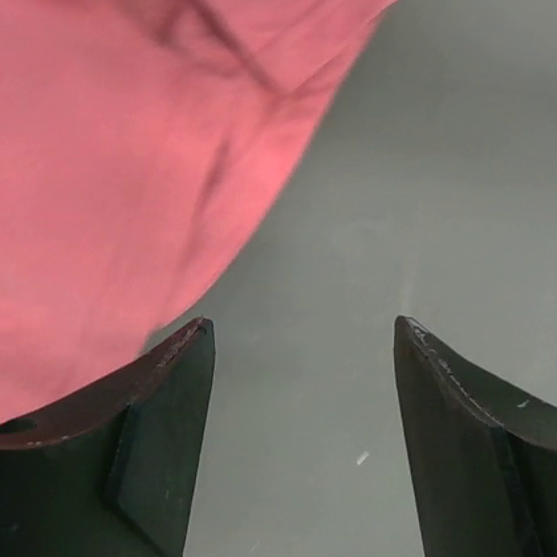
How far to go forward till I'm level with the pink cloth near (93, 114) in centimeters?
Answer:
Approximately 10.0 centimetres.
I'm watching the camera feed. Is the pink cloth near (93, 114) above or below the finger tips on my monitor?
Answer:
Above.
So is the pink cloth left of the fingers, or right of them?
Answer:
Left.
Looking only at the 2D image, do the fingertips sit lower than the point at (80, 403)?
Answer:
No.
